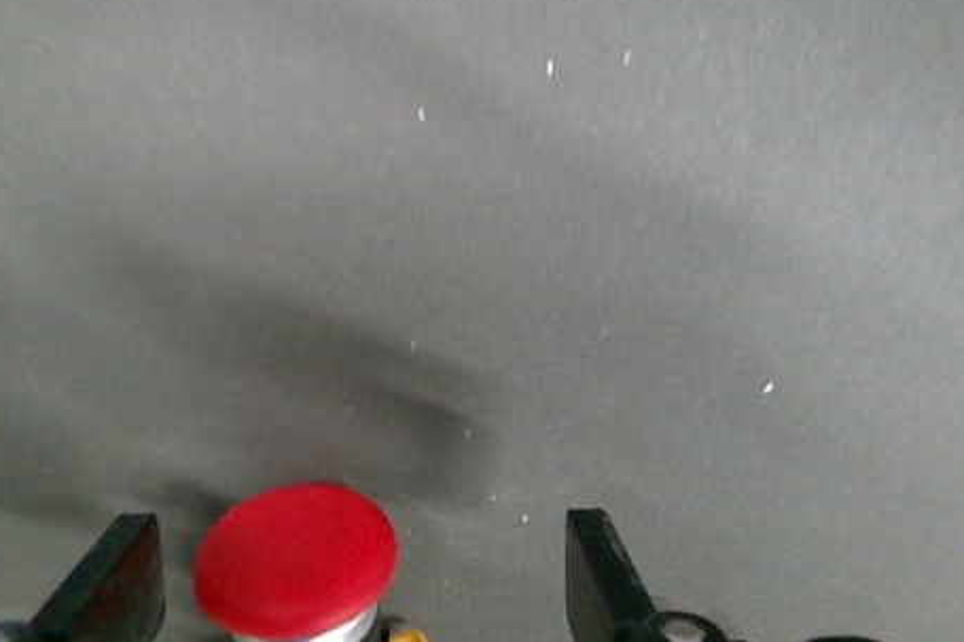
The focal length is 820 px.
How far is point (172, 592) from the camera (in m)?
0.181
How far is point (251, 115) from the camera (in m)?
0.151
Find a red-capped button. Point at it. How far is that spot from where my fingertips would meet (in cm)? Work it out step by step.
Where the fingertips would meet: at (366, 576), depth ≈ 16.4 cm
Red-capped button: at (295, 562), depth ≈ 15.1 cm
Forward = object depth - fingertip depth = 15.1 - 16.4 = -1.3 cm
Right of the fingertips ≈ -1.2 cm
Down from the fingertips ≈ -0.8 cm
Total distance = √(forward² + right² + down²) = √((-1.3)² + (-1.2)² + (-0.8)²) = 1.9 cm
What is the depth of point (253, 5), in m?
0.145
